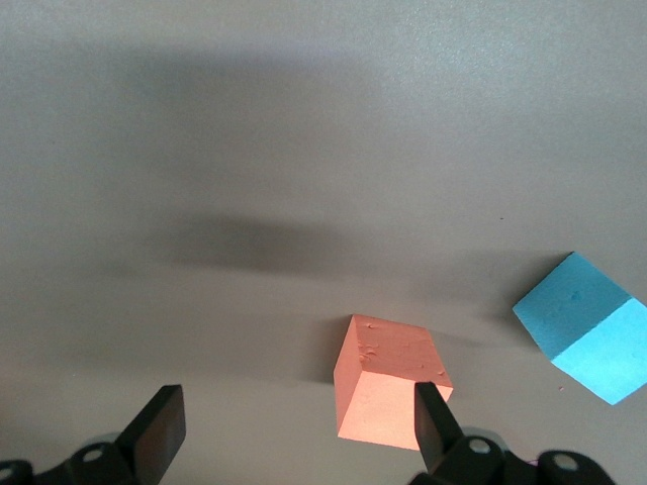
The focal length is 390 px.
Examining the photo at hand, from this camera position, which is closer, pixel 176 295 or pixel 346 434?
pixel 346 434

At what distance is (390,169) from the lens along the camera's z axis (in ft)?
0.803

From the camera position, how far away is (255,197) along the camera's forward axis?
0.832ft

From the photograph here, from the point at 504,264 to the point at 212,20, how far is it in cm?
23.9

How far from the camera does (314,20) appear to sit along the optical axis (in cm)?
21.1

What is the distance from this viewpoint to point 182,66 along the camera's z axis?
0.725 feet

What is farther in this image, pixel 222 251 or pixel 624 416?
pixel 624 416

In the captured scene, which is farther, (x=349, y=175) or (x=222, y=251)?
(x=222, y=251)

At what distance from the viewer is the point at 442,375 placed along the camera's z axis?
0.252 metres

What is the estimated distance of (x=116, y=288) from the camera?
0.930 ft

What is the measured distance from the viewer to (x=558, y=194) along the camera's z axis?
25.1 centimetres

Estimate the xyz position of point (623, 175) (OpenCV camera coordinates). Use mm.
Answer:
(188, -43, 245)

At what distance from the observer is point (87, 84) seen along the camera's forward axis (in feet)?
0.740

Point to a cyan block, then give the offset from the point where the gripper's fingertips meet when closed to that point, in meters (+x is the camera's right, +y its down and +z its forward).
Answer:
[591,328], offset (0.166, -0.010, 0.063)

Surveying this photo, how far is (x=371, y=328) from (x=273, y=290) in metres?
0.075

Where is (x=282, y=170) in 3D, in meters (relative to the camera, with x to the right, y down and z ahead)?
(-0.027, -0.046, 0.246)

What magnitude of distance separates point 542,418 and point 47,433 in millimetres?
439

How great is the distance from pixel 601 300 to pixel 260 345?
23.2 cm
